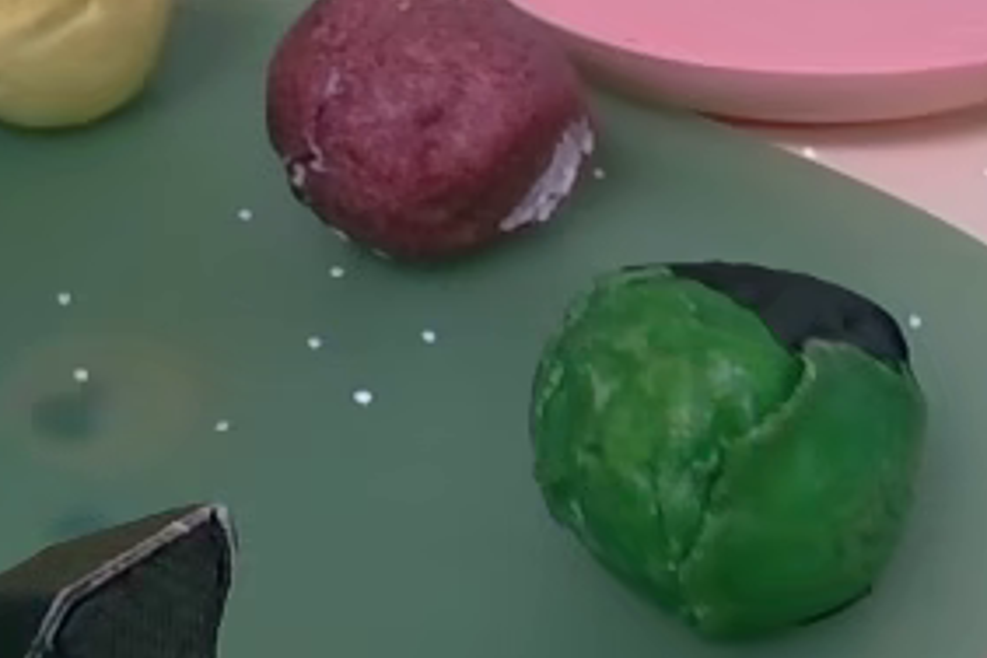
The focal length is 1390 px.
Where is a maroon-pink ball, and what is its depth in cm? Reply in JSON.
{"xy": [425, 106], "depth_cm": 26.3}
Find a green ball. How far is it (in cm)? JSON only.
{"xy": [726, 414], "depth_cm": 19.4}
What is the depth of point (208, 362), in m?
0.280
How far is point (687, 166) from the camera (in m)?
0.318
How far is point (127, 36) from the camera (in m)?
0.326
